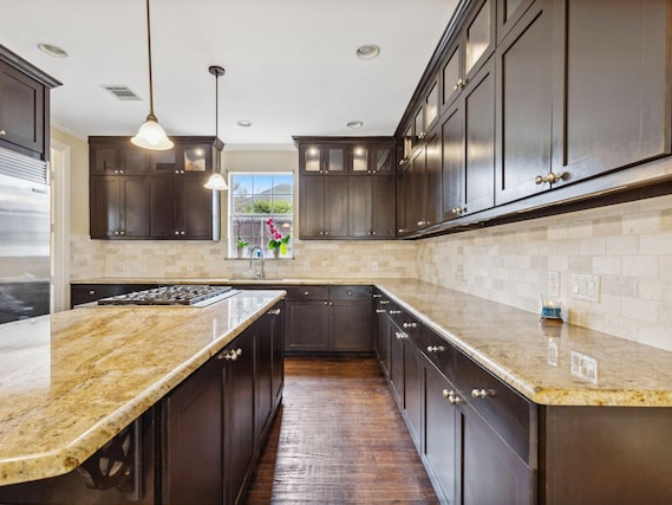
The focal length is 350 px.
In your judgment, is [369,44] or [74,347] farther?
[369,44]

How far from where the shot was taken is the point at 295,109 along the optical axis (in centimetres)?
354

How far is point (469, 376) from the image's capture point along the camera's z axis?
1.25 metres

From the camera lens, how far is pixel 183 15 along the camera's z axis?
7.06 ft

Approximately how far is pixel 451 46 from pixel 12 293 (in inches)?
133

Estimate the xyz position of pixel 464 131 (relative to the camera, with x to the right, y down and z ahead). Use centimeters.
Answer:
(74, -69, 203)

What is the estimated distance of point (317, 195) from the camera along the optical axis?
4394mm

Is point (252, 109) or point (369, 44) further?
point (252, 109)

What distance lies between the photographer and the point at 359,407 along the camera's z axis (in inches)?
111

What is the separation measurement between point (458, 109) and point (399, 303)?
4.26 feet

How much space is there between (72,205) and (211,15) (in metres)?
3.17

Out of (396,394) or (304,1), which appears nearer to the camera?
(304,1)

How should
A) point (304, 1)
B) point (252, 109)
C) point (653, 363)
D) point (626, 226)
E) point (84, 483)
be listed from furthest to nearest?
1. point (252, 109)
2. point (304, 1)
3. point (626, 226)
4. point (653, 363)
5. point (84, 483)

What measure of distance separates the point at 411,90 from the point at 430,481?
2.96 meters

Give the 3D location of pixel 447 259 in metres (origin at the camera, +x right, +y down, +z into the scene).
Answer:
(1.05, 0.07, 3.37)

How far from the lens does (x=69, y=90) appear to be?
3.11 metres

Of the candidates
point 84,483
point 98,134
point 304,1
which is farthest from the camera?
point 98,134

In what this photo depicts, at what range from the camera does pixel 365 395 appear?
3.07m

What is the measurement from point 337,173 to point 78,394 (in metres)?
3.91

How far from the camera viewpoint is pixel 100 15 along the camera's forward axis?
7.04ft

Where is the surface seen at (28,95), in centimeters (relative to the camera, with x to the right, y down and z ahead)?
(-232, -119, 259)

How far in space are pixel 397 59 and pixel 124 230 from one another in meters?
3.75

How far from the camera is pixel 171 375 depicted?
89 cm
